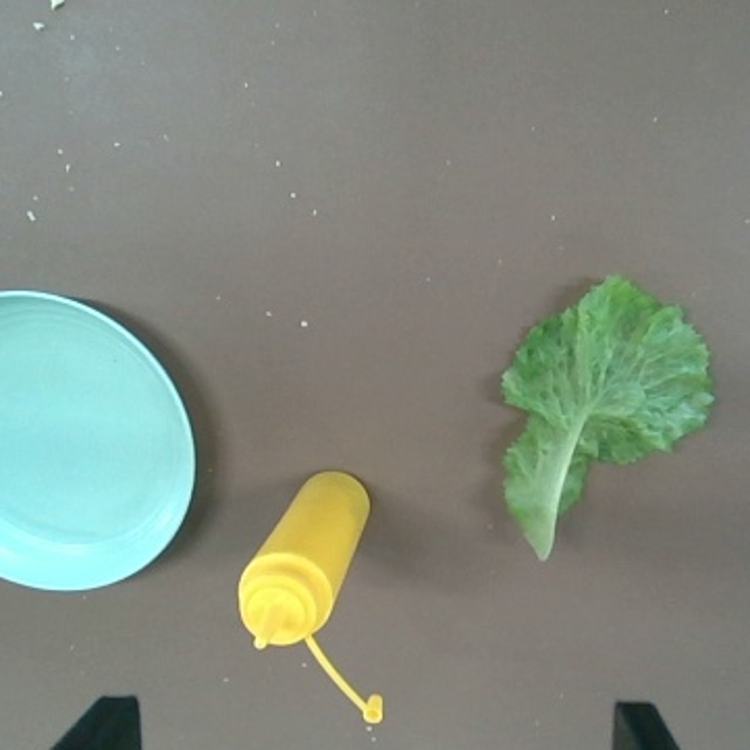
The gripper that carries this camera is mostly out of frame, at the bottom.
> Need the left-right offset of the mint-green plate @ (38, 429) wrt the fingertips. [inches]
Left: 10 in
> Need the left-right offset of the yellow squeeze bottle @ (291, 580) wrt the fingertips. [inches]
Left: 2 in
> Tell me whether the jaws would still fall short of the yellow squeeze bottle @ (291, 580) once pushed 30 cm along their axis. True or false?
False
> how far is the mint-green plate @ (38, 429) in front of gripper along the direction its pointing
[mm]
Roughly 365 mm
